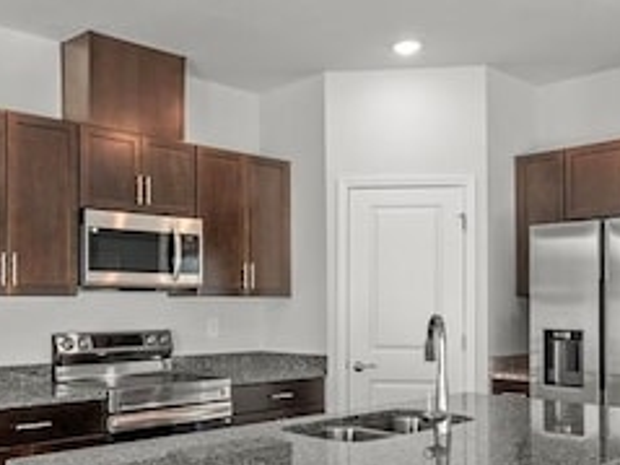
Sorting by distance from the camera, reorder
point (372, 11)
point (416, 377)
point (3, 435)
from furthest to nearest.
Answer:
point (416, 377) → point (372, 11) → point (3, 435)

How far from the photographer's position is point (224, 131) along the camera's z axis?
17.3ft

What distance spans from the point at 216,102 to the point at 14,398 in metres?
2.60

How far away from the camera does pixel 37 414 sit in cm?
332

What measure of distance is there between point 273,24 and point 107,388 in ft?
6.57

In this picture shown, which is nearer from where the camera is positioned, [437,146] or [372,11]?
[372,11]

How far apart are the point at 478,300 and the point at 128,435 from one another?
227 cm

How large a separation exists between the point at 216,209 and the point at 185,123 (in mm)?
638

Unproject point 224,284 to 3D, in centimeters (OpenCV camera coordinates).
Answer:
(-52, 32, 467)

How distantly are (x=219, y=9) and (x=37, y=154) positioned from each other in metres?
1.12

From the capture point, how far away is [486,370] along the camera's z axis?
15.8ft

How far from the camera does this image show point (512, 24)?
4.24m

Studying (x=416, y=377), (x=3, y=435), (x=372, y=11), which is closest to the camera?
(x=3, y=435)

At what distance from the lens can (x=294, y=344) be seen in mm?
5146

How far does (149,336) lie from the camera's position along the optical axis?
4.53m

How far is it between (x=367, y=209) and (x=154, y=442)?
291cm

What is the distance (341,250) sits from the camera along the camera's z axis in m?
4.96

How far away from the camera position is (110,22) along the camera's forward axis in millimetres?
3999

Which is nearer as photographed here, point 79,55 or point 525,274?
point 79,55

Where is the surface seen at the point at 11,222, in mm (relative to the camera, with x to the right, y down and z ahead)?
(-1398, -44, 3628)

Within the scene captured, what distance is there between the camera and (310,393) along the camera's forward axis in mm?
4721

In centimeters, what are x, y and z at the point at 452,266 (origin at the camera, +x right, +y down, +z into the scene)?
(85, 22, 488)
